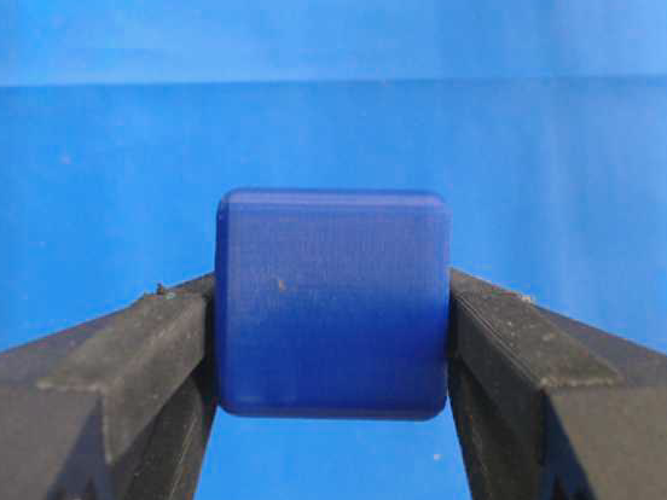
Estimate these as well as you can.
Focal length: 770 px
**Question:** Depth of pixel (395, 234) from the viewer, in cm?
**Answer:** Close to 13.9 centimetres.

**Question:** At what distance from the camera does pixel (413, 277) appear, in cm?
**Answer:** 13.9 centimetres, roughly.

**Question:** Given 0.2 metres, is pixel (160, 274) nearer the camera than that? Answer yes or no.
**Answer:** No

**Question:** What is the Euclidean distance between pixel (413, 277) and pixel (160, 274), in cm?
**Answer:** Roughly 25.5 centimetres.

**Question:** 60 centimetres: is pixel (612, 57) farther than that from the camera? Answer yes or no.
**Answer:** No

